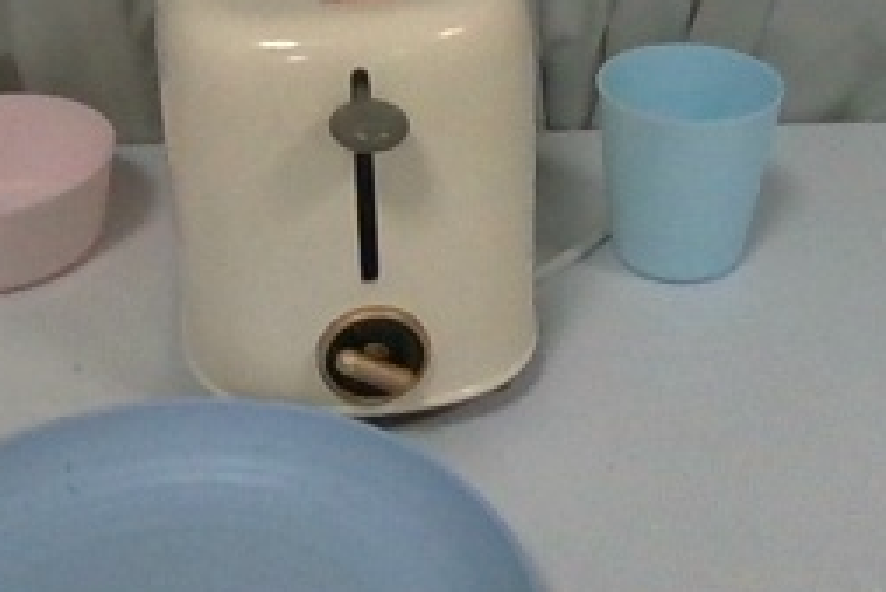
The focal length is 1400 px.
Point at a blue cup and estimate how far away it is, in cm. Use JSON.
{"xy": [674, 225], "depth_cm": 58.3}
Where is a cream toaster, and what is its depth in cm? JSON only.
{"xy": [348, 103], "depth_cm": 44.4}
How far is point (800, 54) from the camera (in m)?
0.693
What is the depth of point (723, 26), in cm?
67.4
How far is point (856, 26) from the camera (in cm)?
68.3
